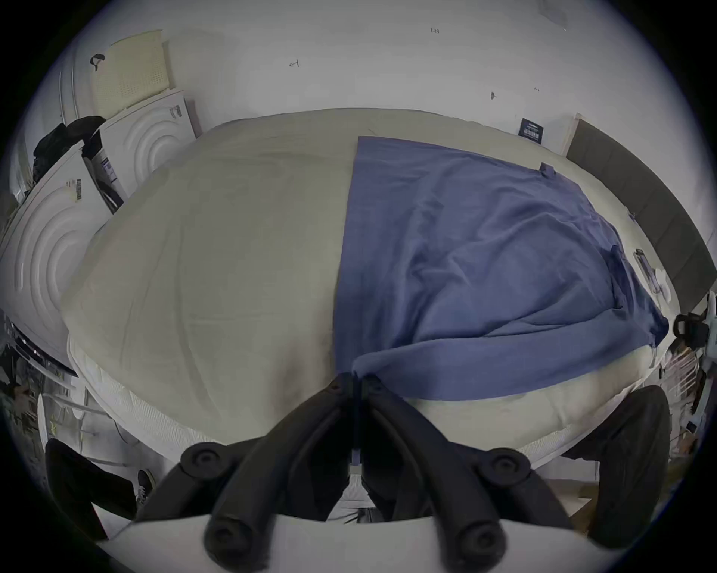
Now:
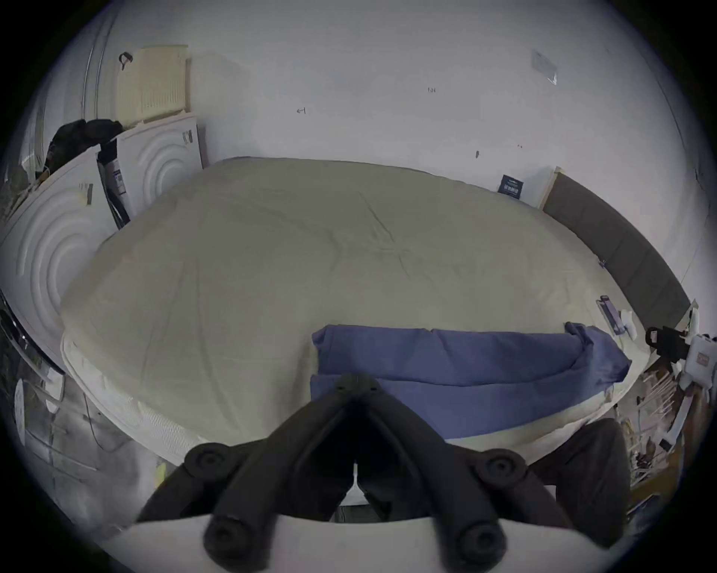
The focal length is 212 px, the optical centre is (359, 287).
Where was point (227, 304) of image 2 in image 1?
[209, 256]
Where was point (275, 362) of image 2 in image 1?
[262, 320]
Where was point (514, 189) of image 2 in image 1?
[535, 133]
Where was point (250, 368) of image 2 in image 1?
[230, 331]
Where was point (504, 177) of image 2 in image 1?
[523, 121]
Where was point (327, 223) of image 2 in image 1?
[330, 156]
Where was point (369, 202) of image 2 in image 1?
[378, 136]
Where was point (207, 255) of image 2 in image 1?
[192, 210]
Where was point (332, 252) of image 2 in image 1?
[337, 182]
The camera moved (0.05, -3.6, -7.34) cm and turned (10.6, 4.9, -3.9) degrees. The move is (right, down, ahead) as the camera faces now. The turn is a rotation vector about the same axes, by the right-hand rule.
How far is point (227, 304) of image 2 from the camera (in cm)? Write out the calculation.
In image 1: (209, 256)
Lens distortion: too large to triangulate
Depth by eye ≈ 26.5 cm
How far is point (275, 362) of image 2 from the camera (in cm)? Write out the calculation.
In image 1: (262, 320)
Lens distortion: too large to triangulate
Depth by eye ≈ 22.1 cm
